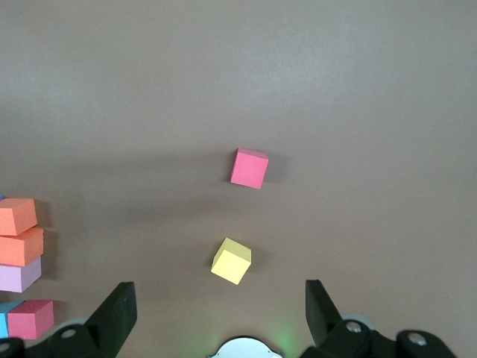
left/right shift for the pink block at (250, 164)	Right by 1.3 inches
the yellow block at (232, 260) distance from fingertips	17.2 inches
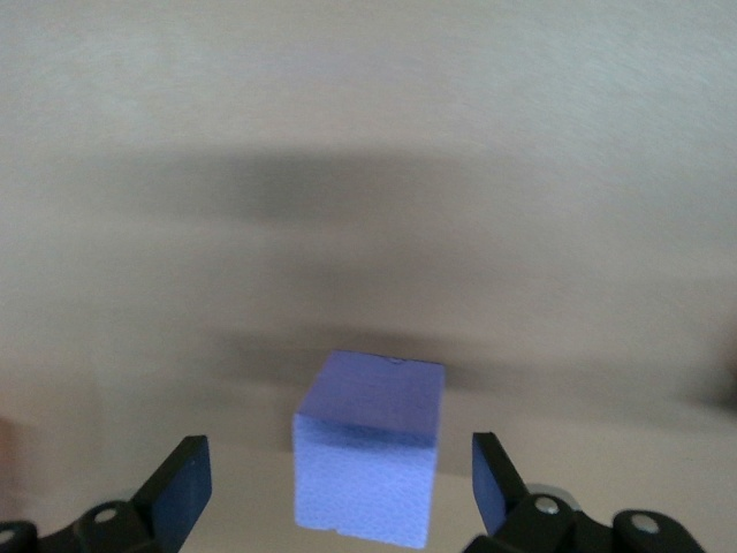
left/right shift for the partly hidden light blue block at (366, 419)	Right by 0.4 inches
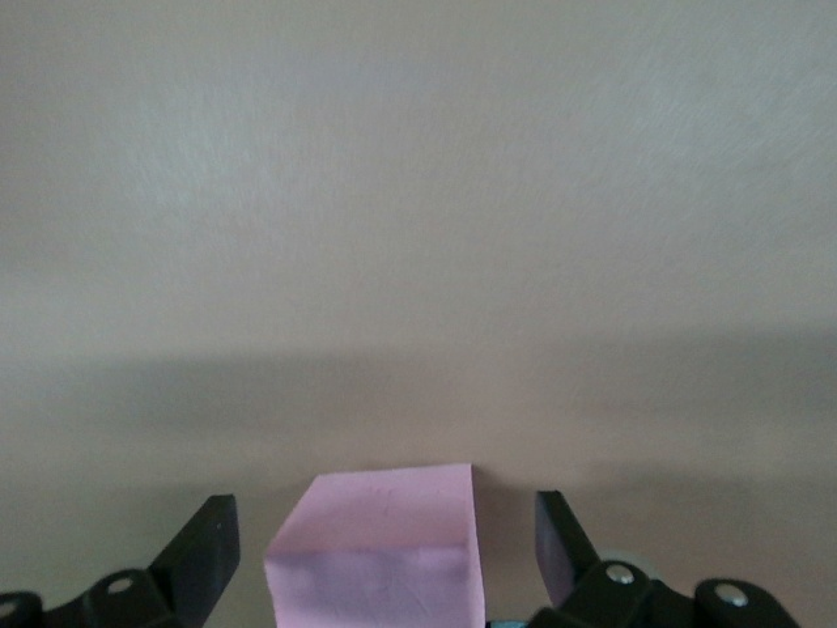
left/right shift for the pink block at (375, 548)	Left by 0.1 inches
